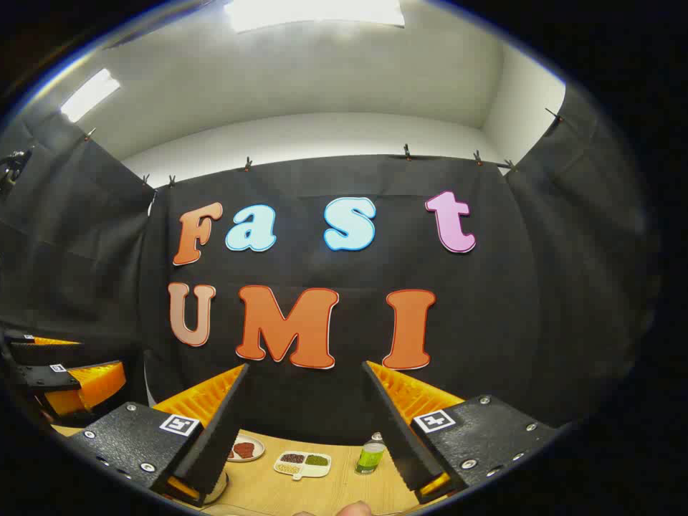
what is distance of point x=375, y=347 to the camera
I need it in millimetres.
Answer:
698 mm.
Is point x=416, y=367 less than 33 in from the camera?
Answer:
Yes.
